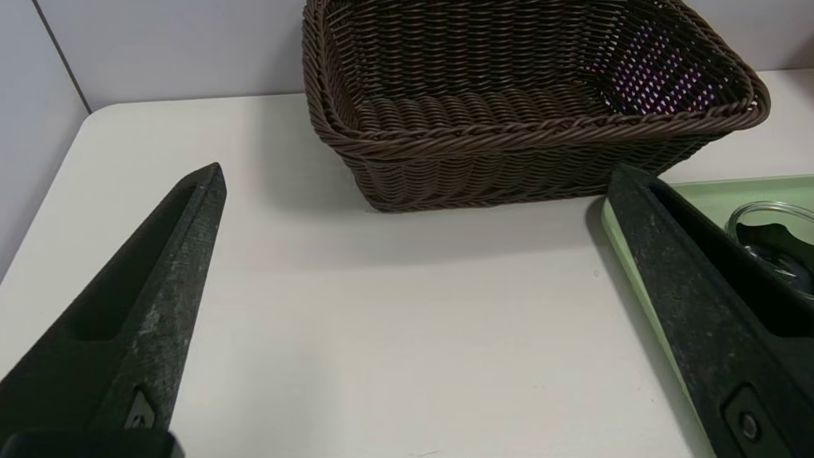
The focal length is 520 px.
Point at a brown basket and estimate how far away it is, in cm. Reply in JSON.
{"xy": [527, 85], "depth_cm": 48.6}
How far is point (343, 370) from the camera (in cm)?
30.9
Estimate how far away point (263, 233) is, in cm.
38.4
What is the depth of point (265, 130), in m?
0.468
